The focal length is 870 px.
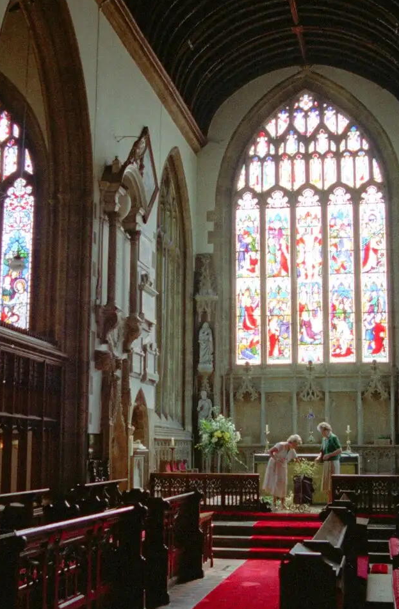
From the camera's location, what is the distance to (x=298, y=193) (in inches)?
780

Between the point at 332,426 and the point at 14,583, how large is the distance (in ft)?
47.6

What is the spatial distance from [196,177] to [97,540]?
14.4 m

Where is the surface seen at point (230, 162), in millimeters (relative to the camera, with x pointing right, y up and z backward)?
(714, 3296, -20208)

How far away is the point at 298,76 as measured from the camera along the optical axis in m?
19.9

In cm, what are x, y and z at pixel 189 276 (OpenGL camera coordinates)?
(-22, 64, -1970)

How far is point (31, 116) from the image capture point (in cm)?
1464

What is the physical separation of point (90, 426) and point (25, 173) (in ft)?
15.7

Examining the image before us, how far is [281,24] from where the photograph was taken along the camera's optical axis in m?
17.9

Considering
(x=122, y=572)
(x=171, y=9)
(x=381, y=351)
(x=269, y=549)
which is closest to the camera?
(x=122, y=572)

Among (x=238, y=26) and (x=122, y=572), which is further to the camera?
(x=238, y=26)

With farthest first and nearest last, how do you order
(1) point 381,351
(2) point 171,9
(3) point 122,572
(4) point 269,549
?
(1) point 381,351 → (2) point 171,9 → (4) point 269,549 → (3) point 122,572

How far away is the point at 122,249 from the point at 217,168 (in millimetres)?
6520

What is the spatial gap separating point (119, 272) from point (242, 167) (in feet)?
23.3

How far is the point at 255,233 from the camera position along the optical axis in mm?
19937

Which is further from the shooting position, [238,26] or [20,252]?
[238,26]

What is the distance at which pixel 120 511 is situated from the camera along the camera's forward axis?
23.9 feet

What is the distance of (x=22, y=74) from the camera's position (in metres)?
14.5

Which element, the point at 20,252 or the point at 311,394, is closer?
the point at 20,252

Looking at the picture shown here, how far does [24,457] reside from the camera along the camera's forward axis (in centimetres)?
1124

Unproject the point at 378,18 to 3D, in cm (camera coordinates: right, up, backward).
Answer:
(339, 542, -1649)

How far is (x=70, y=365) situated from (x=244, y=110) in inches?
396

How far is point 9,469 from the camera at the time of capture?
1088 cm
